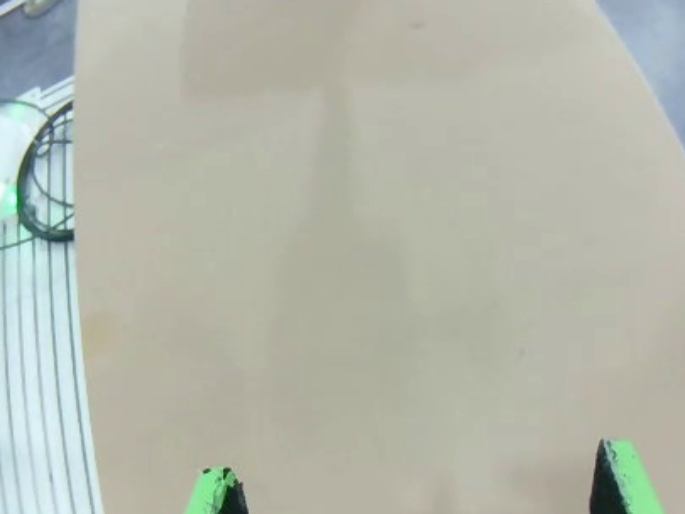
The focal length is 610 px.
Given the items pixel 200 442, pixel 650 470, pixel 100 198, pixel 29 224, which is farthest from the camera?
pixel 29 224

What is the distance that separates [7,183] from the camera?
815 millimetres

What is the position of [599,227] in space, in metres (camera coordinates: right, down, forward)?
(0.222, -0.029, 0.501)

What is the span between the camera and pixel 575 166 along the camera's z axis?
1.730 ft

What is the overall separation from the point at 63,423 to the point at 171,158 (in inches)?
13.42

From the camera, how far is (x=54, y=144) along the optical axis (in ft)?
2.707

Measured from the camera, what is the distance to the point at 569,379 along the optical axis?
45.9 centimetres

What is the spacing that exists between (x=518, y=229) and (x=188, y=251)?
303 mm

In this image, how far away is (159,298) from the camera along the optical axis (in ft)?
1.839

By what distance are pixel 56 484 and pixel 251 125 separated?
1.539 ft

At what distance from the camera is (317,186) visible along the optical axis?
57.0cm

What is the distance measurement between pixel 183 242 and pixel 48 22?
5.288 ft

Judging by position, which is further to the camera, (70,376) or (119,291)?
(70,376)

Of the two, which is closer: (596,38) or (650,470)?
(650,470)

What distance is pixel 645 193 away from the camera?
1.654 feet

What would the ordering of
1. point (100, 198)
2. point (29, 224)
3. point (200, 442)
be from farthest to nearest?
1. point (29, 224)
2. point (100, 198)
3. point (200, 442)

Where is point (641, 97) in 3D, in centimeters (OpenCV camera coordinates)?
(29.0, -16.3, 54.2)

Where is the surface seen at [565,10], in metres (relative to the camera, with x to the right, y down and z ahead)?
(0.236, -0.270, 0.598)

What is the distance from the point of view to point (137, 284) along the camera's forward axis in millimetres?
571

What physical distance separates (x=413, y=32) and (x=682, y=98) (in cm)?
123.8

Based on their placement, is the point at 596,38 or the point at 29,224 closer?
the point at 596,38

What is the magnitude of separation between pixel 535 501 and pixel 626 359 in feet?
0.447

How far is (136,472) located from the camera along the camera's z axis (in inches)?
19.75
